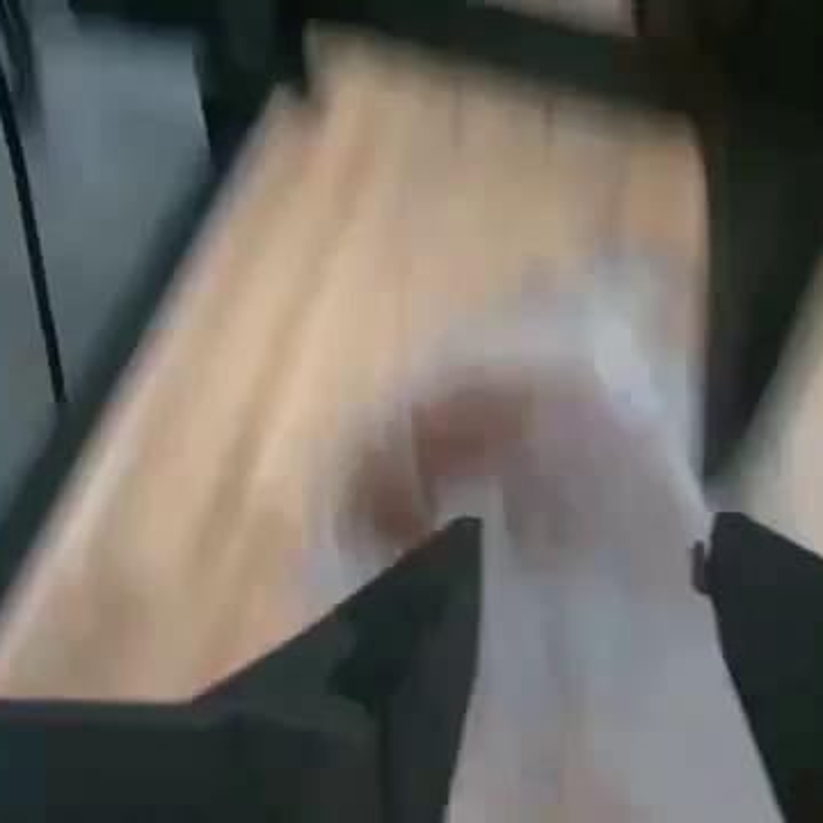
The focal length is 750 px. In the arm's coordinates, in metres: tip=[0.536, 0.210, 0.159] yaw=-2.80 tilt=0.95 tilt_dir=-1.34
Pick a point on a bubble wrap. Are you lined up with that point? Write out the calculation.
Bubble wrap: pixel (577, 478)
Going straight down, the gripper lands at: (472, 736)
Offset right in the image ≈ 0.037 m
Offset up in the image ≈ 0.094 m
Image right, in the arm's axes = (cos(yaw), sin(yaw)) = (cos(-2.80), sin(-2.80)) = (-0.942, -0.335)
Image up, in the arm's axes = (-sin(yaw), cos(yaw)) = (0.335, -0.942)
Move = offset right × image right + offset up × image up = 0.037 × (-0.942, -0.335) + 0.094 × (0.335, -0.942) = (-0.003, -0.101) m
Goal = tip + move = (0.536, 0.210) + (-0.003, -0.101) = (0.533, 0.109) m
Length of the move = √((-0.003)² + (-0.101)²) = 0.101 m
Lined up (within 0.02 m)? 0.101 ≥ 0.02, so no
